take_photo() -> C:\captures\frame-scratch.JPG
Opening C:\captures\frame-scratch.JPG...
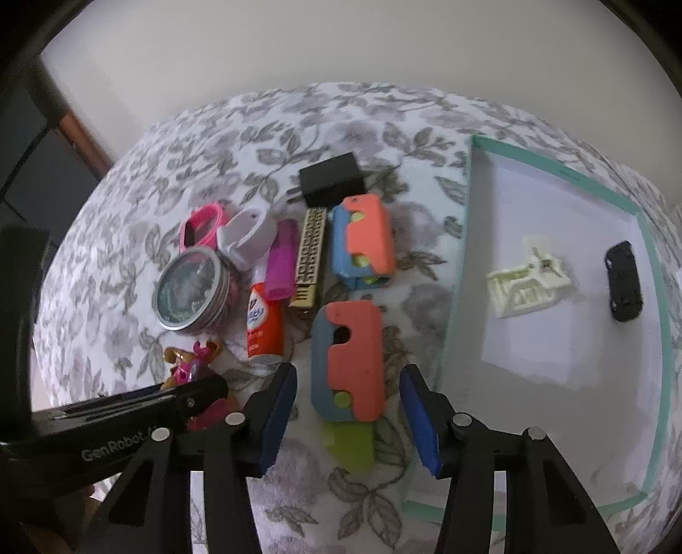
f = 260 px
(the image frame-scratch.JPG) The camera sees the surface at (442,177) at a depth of 0.210 metres.
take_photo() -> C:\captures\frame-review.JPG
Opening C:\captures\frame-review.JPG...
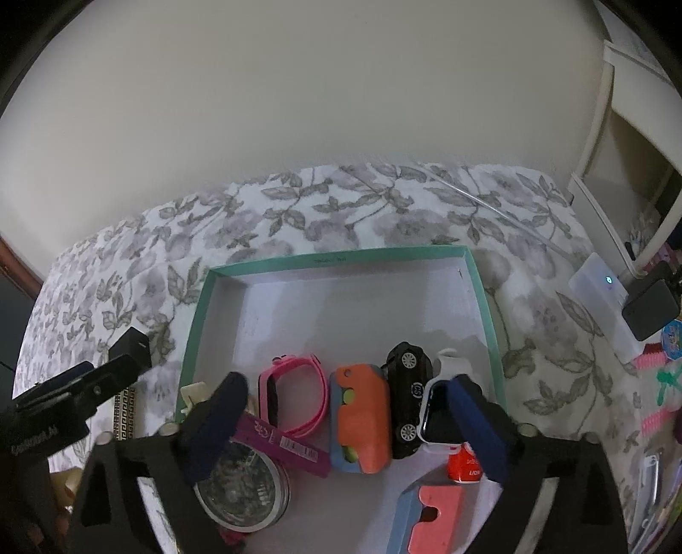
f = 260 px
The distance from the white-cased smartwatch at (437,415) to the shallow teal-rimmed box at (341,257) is 0.141 metres.
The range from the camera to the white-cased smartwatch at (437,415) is 0.124 metres.
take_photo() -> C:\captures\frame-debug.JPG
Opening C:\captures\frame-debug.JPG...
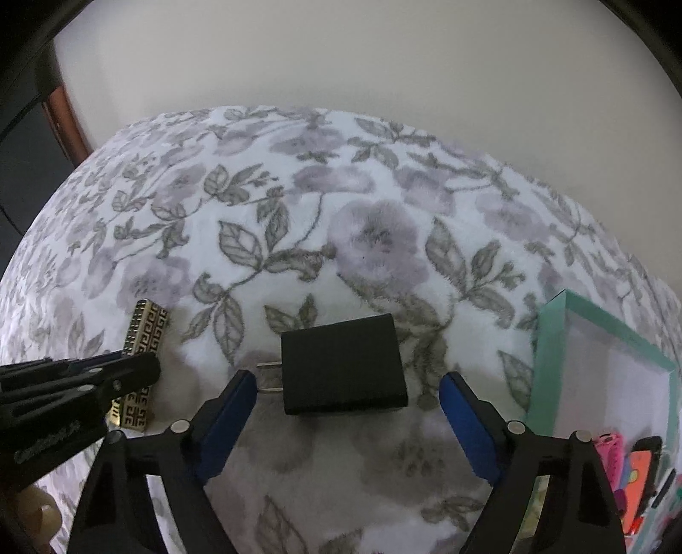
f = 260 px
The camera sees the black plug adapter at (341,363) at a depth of 0.106 metres.
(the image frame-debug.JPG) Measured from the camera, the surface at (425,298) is 0.150 metres away.
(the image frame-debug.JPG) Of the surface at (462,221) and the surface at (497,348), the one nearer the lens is the surface at (497,348).
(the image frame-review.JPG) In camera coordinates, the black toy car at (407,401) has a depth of 0.142 metres.
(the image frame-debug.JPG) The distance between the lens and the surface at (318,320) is 0.144 metres.
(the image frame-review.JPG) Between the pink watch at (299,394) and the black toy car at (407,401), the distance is 0.081 metres.
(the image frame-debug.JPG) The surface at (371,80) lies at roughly 0.232 metres from the camera.
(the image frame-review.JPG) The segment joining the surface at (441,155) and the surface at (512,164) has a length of 0.120 metres.
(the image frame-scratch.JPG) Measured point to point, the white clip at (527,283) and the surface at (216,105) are 0.629 metres apart.
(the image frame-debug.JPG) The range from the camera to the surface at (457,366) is 0.132 metres.
